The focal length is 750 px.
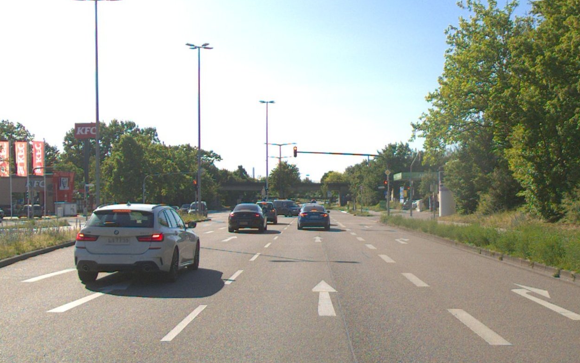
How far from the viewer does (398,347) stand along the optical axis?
794 centimetres

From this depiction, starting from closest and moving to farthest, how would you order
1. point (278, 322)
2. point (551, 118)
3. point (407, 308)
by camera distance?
point (278, 322), point (407, 308), point (551, 118)

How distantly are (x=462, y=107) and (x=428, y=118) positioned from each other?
2.69 m

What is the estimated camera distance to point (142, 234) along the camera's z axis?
13.4 metres

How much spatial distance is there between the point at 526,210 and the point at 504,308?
28.9m

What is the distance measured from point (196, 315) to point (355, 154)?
54.2 metres

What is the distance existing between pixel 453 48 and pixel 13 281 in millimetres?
41753

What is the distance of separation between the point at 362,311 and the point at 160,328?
3.02 metres

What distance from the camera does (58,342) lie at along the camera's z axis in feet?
26.7

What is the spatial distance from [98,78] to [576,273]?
25.0m

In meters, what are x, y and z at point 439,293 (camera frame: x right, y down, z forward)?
(2.60, 1.86, 12.97)

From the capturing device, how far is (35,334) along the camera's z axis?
8635 millimetres

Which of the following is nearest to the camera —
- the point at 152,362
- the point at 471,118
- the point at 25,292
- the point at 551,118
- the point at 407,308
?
the point at 152,362

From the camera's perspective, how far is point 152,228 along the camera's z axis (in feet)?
44.6

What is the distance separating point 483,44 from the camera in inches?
1870

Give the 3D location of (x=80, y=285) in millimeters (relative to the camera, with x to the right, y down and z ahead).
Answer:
(-3816, 1816, 13870)

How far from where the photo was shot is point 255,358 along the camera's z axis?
291 inches

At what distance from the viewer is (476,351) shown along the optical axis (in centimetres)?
788

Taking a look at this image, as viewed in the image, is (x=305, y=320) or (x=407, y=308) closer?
(x=305, y=320)

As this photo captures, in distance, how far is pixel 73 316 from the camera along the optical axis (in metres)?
10.1

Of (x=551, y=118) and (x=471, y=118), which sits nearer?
(x=551, y=118)

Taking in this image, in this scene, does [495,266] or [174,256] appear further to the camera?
[495,266]

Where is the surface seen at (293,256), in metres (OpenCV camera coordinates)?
(0.09, 2.07, 21.95)
